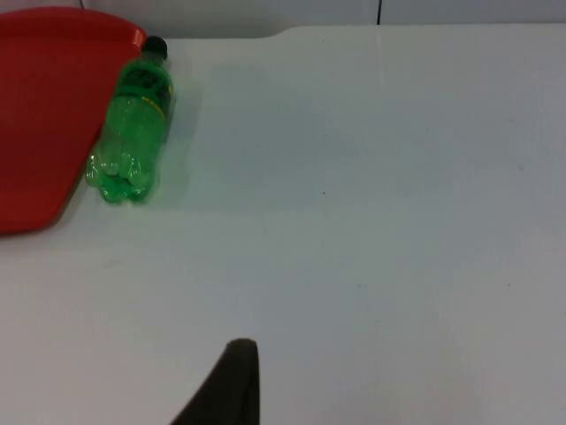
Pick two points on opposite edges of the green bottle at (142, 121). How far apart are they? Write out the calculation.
Real size: about 6.2 cm
Opposite edges: (106, 113), (167, 127)
Size in pixels = sqrt((167 - 106)^2 + (127 - 113)^2) = 63 px
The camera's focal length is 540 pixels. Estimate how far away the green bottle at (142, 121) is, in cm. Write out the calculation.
Distance from the camera = focal length * real size / size in pixels = 540 * 6.2 / 63 = 53.1 cm
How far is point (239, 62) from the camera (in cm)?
68.9
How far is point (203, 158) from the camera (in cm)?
57.5
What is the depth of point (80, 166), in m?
0.562
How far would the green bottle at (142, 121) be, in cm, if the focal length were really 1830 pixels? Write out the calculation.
Distance from the camera = focal length * real size / size in pixels = 1830 * 6.2 / 63 = 180.1 cm
